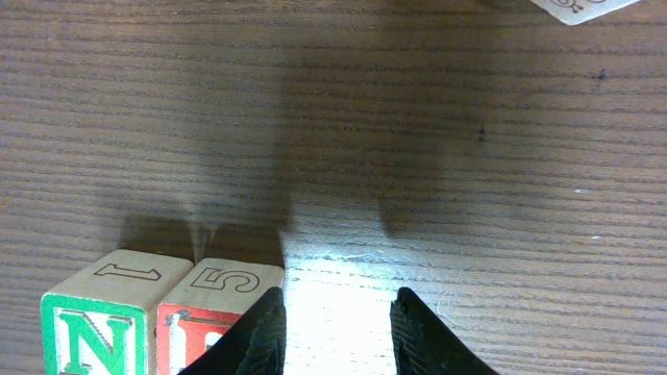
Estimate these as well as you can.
From the jaws, how far left or right is the cube located at [100, 305]? Tell me briefly.
6.3 cm to the left or so.
What's the range from the camera to the cube located at [100, 305]? Answer in a sentence.
The depth is 9.2 cm.
